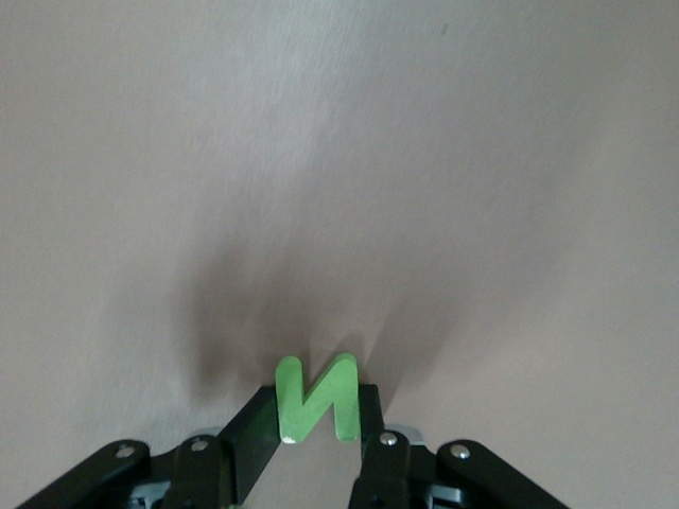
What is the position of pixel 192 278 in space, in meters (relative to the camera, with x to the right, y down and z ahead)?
(-0.053, 0.008, 0.147)

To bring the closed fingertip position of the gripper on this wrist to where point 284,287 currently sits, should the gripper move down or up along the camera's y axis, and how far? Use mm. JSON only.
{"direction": "up", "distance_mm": 48}

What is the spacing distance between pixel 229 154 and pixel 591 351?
159mm

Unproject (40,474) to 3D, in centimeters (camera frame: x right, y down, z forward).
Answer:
(-11.1, 8.1, 15.1)

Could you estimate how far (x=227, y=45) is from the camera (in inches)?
5.44

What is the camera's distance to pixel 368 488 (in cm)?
8.9

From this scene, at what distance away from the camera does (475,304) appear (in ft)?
0.515

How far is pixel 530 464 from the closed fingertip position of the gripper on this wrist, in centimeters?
9.3

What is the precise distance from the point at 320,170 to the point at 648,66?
12.8 cm

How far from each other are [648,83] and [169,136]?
176 mm

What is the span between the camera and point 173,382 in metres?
0.151

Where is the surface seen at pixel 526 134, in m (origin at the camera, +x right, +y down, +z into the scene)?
(0.068, -0.045, 0.151)

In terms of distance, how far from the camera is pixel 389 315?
15.5 centimetres

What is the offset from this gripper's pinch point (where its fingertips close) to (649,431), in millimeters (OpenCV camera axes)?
(140, 14, 8)

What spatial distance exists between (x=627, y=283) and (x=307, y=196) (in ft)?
0.429

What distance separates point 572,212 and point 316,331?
0.352 ft

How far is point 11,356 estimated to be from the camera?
144mm

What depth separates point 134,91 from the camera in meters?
0.137

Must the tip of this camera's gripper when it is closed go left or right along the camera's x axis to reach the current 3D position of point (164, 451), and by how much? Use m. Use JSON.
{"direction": "left", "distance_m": 0.056}

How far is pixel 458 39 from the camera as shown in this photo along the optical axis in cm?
14.4

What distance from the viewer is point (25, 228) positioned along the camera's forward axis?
14.0cm

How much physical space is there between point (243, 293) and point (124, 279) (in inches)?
1.65
